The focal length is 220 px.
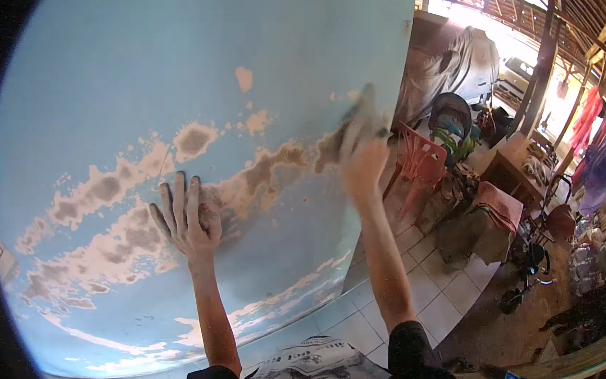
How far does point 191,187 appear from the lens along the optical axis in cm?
27.0

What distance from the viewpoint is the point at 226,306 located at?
1.945 ft

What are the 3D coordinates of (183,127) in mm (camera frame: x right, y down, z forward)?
(-140, -70, 222)

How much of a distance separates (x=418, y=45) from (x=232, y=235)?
2571mm

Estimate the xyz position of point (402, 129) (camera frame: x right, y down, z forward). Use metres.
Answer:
(0.678, -0.415, 1.380)

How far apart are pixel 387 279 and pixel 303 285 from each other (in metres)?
0.545

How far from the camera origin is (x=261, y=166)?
0.328 meters

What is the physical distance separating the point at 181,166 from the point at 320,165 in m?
0.239

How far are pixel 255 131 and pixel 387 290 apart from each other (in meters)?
0.326

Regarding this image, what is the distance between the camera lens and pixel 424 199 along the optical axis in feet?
5.164

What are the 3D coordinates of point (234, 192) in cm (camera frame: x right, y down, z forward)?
(-10.7, 0.5, 33.1)

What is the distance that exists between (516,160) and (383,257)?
230.3 centimetres

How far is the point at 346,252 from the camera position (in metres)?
0.814

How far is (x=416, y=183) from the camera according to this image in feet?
5.325

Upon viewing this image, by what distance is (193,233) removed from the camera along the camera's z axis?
0.938 feet

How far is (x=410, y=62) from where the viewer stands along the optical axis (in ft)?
6.188

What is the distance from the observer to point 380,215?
333mm
